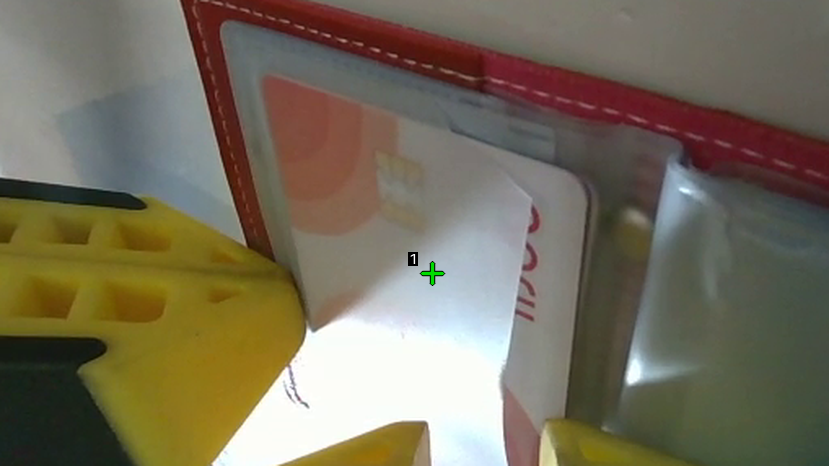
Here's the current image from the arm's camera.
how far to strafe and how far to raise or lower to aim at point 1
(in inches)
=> 0.3 in left, then 0.9 in up.
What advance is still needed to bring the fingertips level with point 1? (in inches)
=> Approx. 0.4 in.
